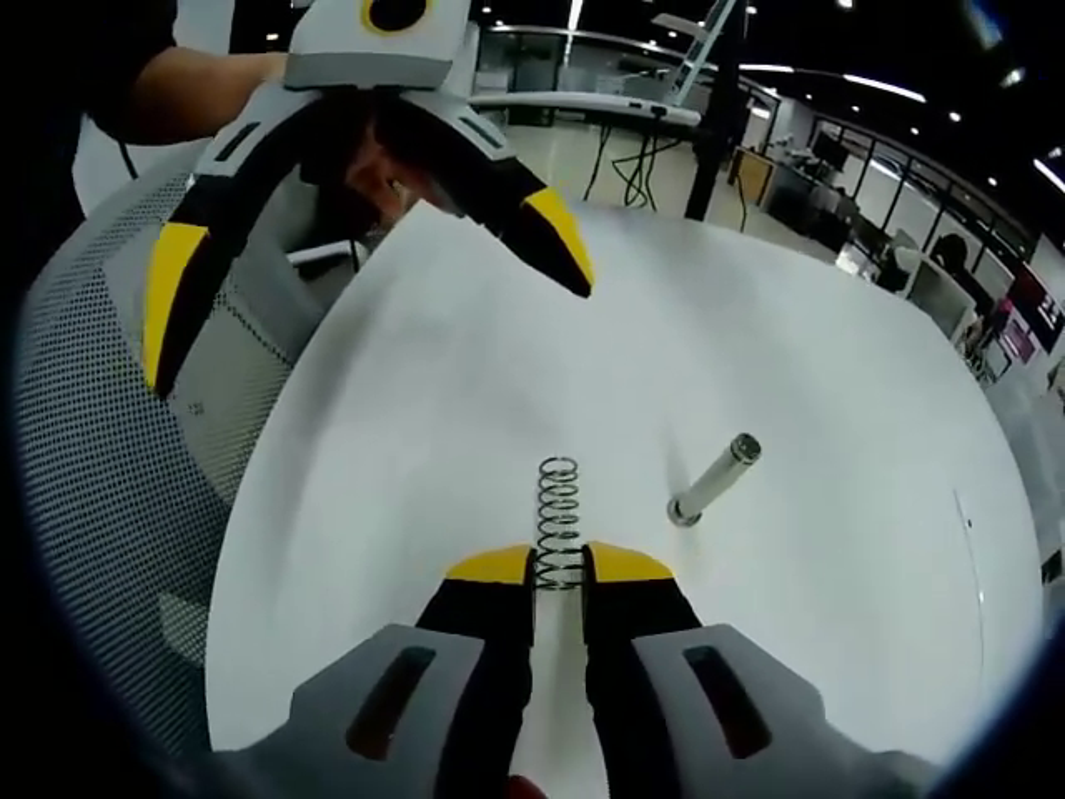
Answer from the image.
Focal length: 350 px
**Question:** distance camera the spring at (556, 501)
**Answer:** 0.15 metres

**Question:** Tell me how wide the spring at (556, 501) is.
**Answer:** 0.02 metres

